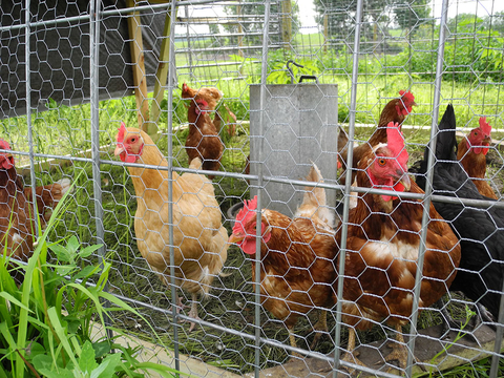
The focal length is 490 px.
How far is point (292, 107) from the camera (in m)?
1.06
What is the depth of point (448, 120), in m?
1.00
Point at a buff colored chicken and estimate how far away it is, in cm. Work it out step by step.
Pixel: (186, 217)
Endpoints: (123, 123), (194, 324)
Apparent size = √((194 − 123)² + (324 − 123)²) = 213 px
Real size ≈ 43.1 cm
Distance = focal length × real size / apparent size = 490 × 43.1 / 213 = 99.2 cm
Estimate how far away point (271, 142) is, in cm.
111.0
